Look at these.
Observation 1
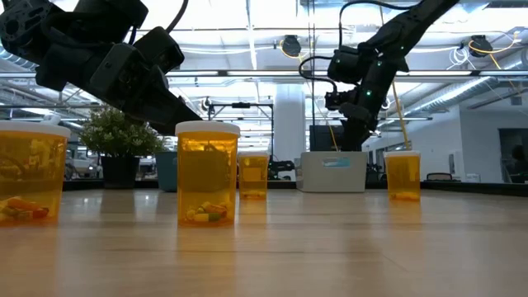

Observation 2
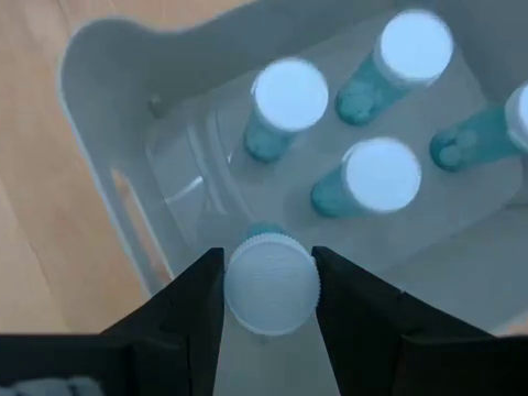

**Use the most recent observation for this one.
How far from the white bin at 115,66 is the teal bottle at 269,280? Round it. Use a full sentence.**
The teal bottle at 269,280 and the white bin at 115,66 are 9 cm apart.

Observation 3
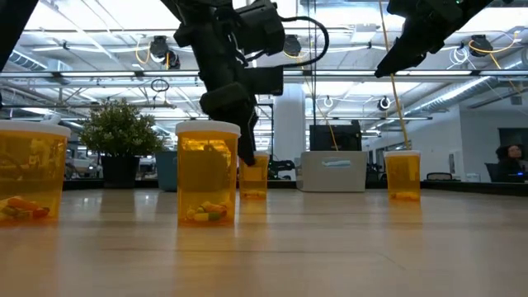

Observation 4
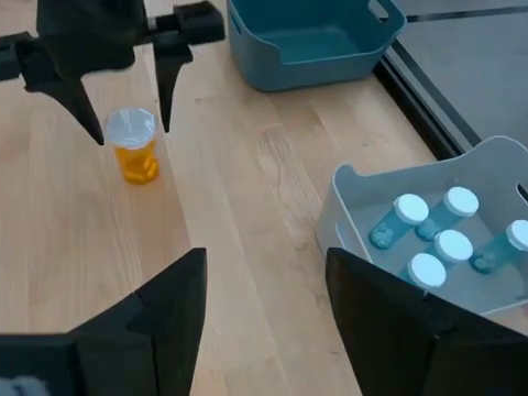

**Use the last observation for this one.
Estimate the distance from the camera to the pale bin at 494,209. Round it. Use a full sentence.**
The camera sees the pale bin at 494,209 at a depth of 37 cm.

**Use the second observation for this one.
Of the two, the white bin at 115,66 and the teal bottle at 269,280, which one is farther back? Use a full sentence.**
Between the teal bottle at 269,280 and the white bin at 115,66, the one that lies farther from the camera is the white bin.

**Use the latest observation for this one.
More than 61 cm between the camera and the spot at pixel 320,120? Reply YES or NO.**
NO.

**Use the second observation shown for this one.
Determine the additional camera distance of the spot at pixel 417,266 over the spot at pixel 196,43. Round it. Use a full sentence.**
The spot at pixel 417,266 sits deeper in the scene than the spot at pixel 196,43, by 4 cm.

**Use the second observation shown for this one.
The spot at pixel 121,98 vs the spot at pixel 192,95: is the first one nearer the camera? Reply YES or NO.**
YES.

